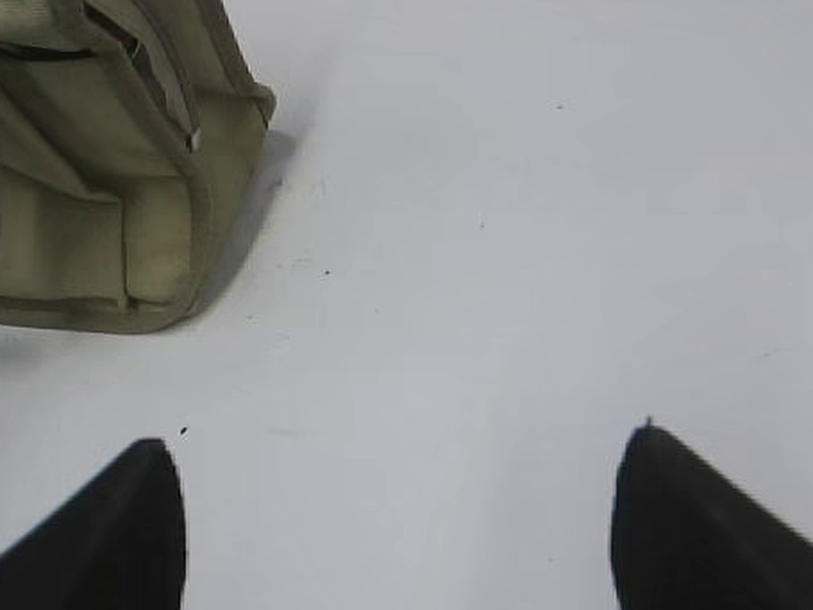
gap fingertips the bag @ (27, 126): 315mm
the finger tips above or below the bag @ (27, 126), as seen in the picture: below
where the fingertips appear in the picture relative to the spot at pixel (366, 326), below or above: below
